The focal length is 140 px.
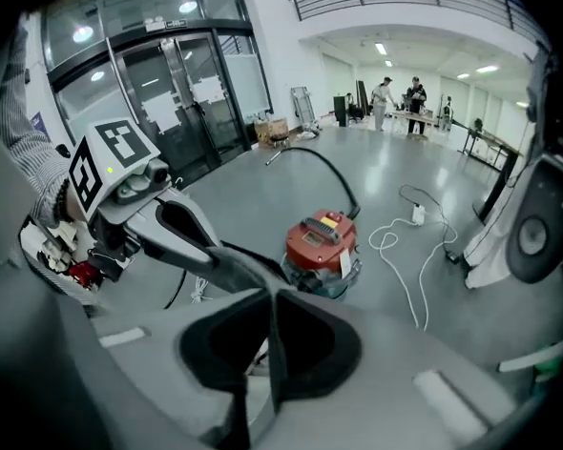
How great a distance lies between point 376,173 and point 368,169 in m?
0.112

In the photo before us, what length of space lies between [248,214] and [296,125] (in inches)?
115.90

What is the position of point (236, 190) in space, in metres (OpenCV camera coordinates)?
(-0.553, -0.425, 1.680)

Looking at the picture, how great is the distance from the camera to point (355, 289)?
71.3 cm

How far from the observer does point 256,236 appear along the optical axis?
1107 mm

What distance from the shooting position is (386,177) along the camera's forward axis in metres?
1.349

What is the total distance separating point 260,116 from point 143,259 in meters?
3.272

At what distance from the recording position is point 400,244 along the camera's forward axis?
0.818 metres

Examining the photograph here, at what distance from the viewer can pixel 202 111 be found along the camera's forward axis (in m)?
1.739

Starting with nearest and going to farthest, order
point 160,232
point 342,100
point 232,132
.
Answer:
point 160,232 → point 232,132 → point 342,100

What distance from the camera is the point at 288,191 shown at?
1.457 m

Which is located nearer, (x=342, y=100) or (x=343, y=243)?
(x=343, y=243)

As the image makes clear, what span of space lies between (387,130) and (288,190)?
12.383 feet

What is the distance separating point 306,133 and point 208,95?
6.446ft

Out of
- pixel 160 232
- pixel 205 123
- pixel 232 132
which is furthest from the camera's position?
pixel 232 132

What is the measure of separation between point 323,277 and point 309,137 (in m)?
2.967

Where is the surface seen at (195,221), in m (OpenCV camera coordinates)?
(-0.112, -0.004, 0.170)

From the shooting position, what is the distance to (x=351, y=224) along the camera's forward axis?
49.7 cm

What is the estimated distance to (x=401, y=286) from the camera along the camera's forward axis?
0.653 metres

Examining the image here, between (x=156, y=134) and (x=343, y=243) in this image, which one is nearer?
(x=343, y=243)

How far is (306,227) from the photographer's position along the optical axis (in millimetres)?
511

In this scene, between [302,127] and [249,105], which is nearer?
[249,105]

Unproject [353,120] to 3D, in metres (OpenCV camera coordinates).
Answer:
(2.628, -3.709, 4.174)
